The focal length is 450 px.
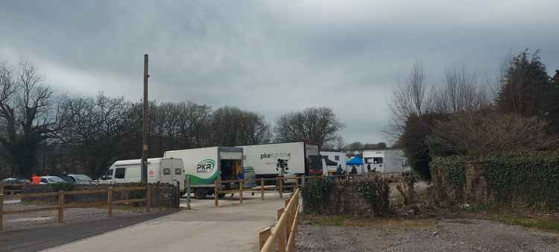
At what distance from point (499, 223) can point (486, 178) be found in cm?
360

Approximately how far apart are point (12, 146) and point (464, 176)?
4462cm

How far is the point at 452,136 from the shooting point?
19.9 metres

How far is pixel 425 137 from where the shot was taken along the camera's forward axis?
26422 mm

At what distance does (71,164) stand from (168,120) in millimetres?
18777

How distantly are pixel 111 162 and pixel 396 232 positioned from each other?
4593 cm

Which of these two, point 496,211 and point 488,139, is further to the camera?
point 488,139

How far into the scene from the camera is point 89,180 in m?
35.5

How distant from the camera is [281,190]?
23.8 m

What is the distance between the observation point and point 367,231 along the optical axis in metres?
10.7

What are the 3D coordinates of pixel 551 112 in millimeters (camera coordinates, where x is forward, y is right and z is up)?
(24531, 14739, 748)

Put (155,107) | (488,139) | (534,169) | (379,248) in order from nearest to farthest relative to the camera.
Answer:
(379,248) → (534,169) → (488,139) → (155,107)

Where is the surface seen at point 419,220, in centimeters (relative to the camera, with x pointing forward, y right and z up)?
(1245, 387, -260)

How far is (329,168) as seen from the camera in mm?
49438

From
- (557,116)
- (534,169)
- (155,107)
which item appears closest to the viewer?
(534,169)

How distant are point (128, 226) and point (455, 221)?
894 centimetres

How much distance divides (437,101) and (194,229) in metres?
19.2

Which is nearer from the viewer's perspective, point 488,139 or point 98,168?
point 488,139

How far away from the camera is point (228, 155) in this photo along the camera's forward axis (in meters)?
26.5

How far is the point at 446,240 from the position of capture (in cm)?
920

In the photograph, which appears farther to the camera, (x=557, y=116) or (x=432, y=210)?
(x=557, y=116)

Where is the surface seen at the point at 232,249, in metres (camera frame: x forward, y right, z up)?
(8.67, -0.91, -2.37)

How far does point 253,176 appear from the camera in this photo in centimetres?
3234
